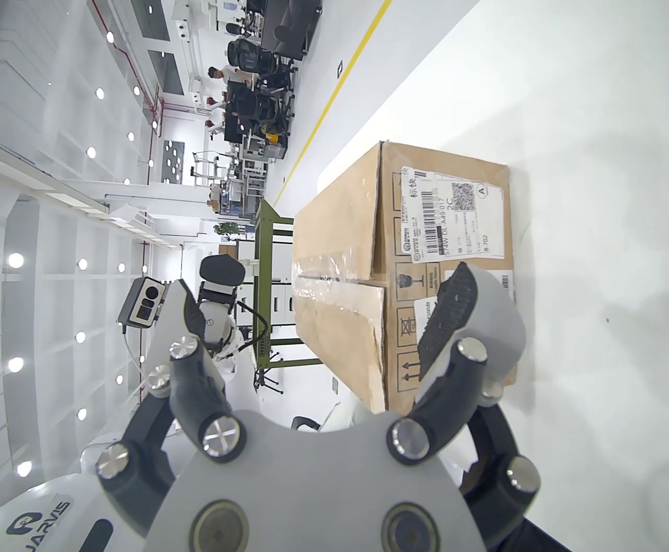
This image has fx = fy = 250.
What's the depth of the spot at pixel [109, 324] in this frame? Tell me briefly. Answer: 209.5 in from the camera.
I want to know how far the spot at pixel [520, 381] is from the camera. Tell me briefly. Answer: Close to 9.7 in.
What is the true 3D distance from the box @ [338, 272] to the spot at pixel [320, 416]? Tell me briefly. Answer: Roughly 102.8 in.
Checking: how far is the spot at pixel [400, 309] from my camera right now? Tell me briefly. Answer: 8.1 in.
